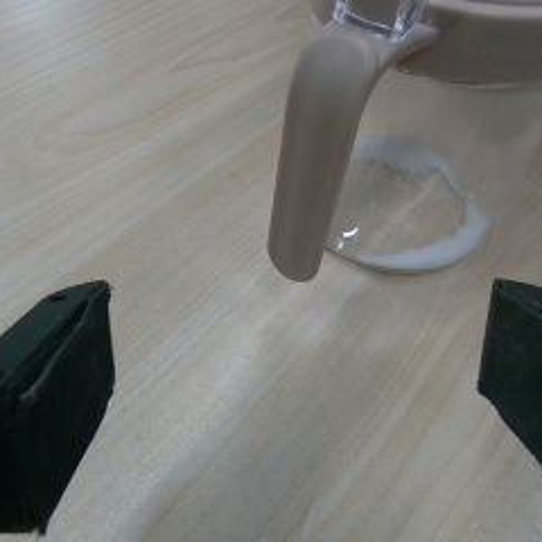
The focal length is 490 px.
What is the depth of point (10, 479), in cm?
6.3
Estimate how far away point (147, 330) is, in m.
0.161
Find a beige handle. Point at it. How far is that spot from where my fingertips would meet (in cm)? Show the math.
Where the fingertips would meet: at (301, 303), depth ≈ 11.4 cm
Beige handle: at (348, 57), depth ≈ 10.3 cm
Ahead = object depth − fingertip depth = 10.3 − 11.4 = -1.1 cm
Right of the fingertips ≈ 0.9 cm
Down from the fingertips ≈ -5.2 cm
Distance = √(ahead² + right² + down²) = √((-1.1)² + 0.9² + (-5.2)²) = 5.4 cm
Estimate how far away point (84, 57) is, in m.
0.266
